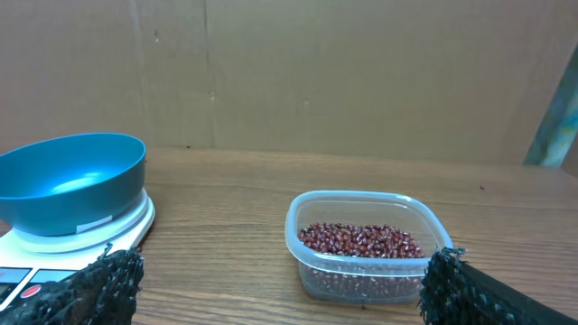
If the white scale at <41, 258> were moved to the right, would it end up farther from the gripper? no
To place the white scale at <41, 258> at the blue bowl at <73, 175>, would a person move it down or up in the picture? up
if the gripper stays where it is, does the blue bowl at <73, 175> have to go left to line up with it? no
